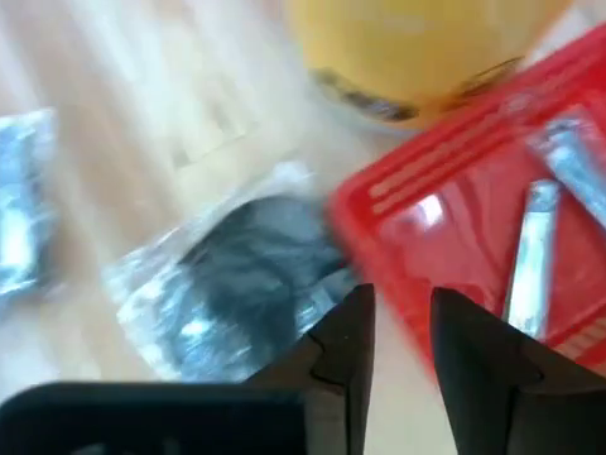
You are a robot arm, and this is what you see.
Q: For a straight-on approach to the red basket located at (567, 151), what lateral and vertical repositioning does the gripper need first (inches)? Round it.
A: 3 inches to the right and 1 inch up to line up with the red basket located at (567, 151).
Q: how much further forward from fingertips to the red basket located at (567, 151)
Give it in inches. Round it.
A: 4 inches from the fingertips.
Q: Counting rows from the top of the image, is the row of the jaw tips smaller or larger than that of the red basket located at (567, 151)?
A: The row number is larger for the jaw tips.
